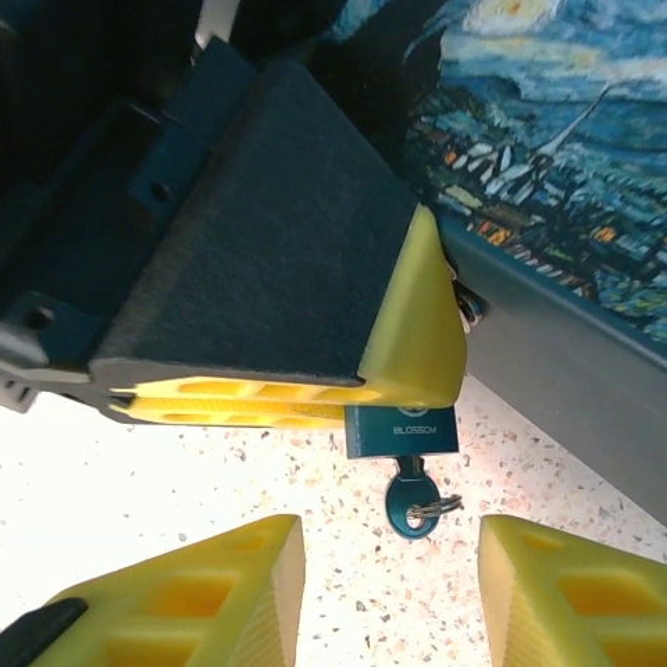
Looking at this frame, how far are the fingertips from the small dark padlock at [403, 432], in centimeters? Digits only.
2.4

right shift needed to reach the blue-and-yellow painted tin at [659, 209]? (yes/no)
Yes

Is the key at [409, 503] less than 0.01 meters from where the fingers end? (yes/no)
No

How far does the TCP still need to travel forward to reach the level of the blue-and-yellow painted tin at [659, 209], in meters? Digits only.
0.025

